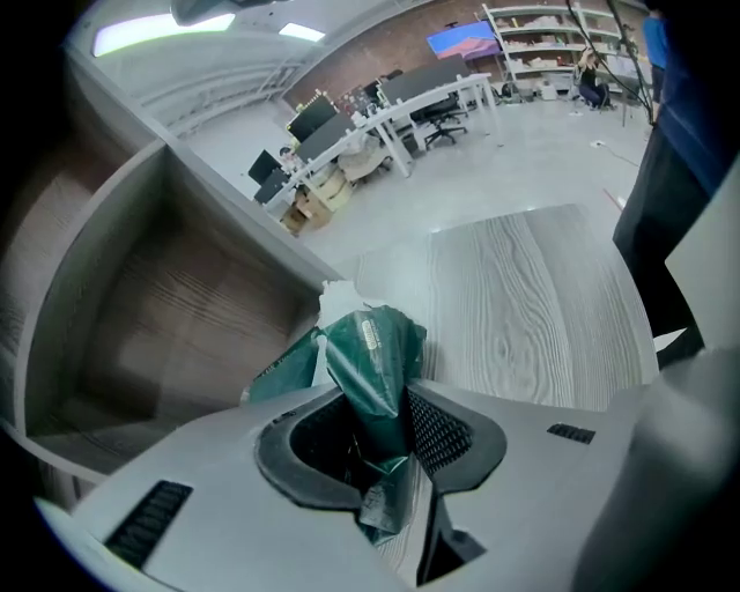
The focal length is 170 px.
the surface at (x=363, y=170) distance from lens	2.29 m
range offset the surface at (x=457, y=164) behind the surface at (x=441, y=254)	1.38 m
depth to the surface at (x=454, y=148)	1.77 m
